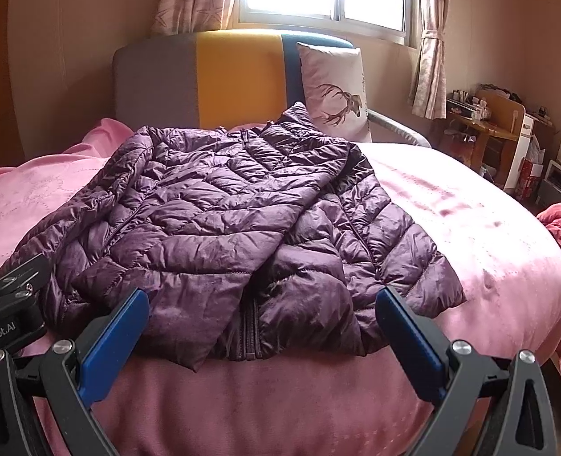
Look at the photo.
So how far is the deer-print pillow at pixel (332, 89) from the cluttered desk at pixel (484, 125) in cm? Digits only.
120.1

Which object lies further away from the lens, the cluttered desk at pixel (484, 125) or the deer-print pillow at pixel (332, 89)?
cluttered desk

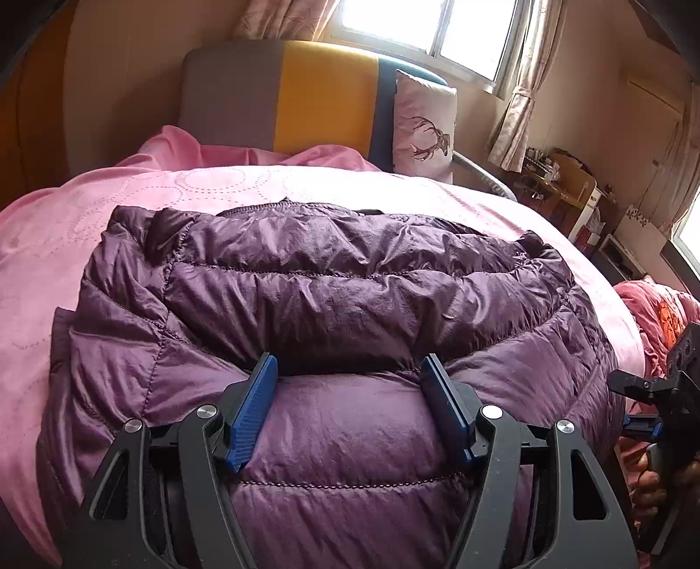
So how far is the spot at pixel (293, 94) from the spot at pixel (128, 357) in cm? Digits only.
100.9

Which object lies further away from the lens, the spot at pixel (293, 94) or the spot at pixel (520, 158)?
spot at pixel (520, 158)

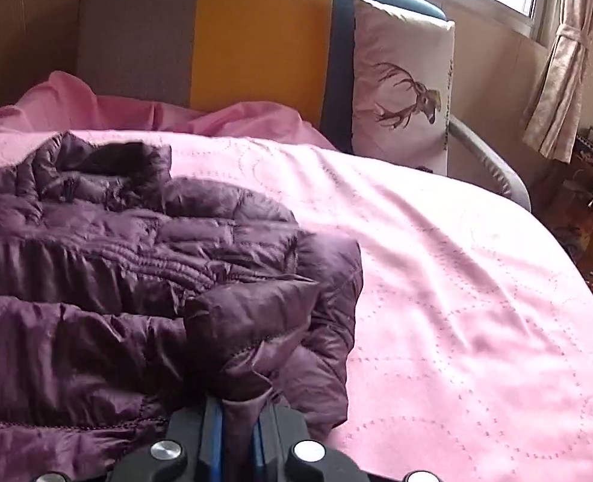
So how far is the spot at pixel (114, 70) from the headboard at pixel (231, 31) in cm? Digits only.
35.8

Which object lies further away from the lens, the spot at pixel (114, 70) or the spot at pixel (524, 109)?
spot at pixel (524, 109)

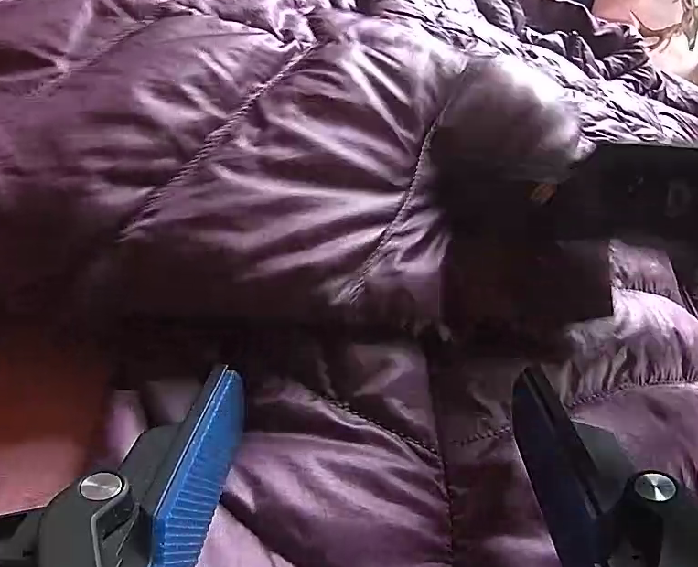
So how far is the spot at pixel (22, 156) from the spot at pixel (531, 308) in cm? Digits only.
13.9

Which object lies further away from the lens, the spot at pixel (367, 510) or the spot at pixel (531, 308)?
spot at pixel (531, 308)

